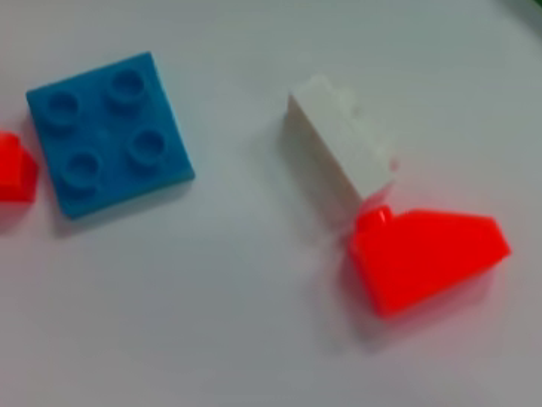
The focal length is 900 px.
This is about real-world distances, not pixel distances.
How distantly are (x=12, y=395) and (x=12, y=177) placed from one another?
0.161 feet

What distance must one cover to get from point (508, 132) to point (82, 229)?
0.349 feet

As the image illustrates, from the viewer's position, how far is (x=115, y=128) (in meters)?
0.212

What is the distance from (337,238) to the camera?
8.54 inches

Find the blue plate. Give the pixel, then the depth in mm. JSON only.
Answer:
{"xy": [112, 153], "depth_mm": 211}

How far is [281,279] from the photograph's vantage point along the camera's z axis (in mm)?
215

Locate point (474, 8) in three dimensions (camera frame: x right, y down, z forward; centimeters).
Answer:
(5.2, -5.0, 22.9)

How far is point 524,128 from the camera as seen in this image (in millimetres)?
223

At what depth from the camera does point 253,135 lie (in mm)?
222

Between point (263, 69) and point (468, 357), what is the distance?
85mm

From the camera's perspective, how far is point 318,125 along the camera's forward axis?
0.207m

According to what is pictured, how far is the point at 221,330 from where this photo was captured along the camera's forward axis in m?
0.212

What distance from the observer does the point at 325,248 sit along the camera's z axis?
21.6cm

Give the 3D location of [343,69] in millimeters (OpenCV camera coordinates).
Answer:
(18, -34, 226)

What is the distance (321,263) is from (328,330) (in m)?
0.016
